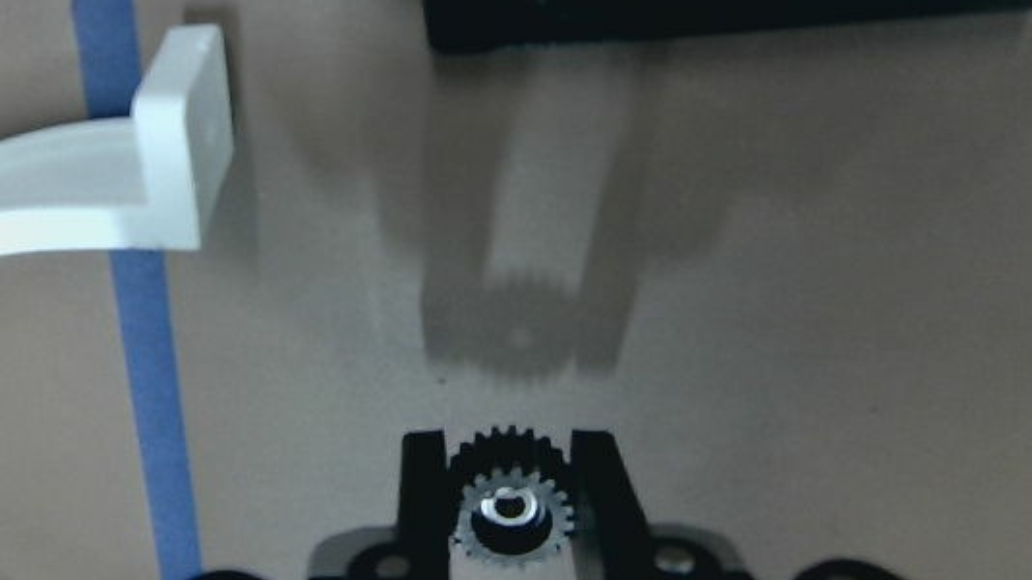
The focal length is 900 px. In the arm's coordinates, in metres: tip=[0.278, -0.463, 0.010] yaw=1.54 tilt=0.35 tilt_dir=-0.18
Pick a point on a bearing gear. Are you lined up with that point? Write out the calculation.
Bearing gear: at (507, 476)
Going straight down, the gripper lands at: (507, 487)
Offset right in the image ≈ 0.000 m
Offset up in the image ≈ 0.008 m
Image right, in the arm's axes = (cos(yaw), sin(yaw)) = (cos(1.54), sin(1.54)) = (0.031, 1.000)
Image up, in the arm's axes = (-sin(yaw), cos(yaw)) = (-1.000, 0.031)
Move = offset right × image right + offset up × image up = 0.000 × (0.031, 1.000) + 0.008 × (-1.000, 0.031) = (-0.008, 0.000) m
New position = tip + move = (0.278, -0.463) + (-0.008, 0.000) = (0.270, -0.463) m
Distance to move = √((-0.008)² + 0.000²) = 0.008 m
Lined up (within 0.02 m)? 0.008 < 0.02, so yes
